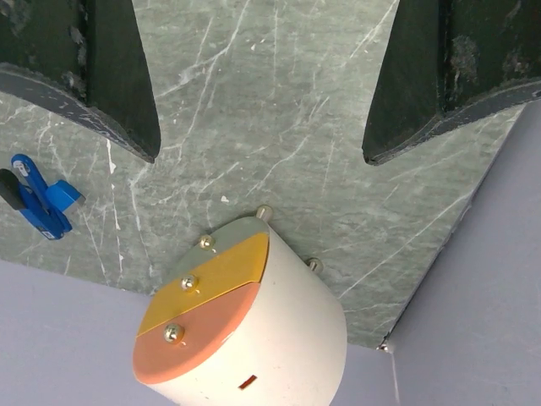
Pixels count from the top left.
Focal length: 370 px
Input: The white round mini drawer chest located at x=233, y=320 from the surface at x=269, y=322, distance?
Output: approx. 41 millimeters
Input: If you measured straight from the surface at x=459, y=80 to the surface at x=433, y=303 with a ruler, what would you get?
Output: approx. 559 millimeters
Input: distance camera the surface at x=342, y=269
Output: approx. 596 millimeters
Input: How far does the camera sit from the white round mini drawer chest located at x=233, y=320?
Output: approx. 361 millimeters
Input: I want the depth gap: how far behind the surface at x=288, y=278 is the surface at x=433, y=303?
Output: approx. 146 millimeters
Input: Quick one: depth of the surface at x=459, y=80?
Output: approx. 85 millimeters
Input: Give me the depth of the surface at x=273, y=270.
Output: approx. 409 millimeters
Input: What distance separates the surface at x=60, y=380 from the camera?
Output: approx. 553 millimeters
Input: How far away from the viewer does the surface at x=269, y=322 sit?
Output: approx. 379 millimeters
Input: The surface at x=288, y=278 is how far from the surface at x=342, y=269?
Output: approx. 195 millimeters
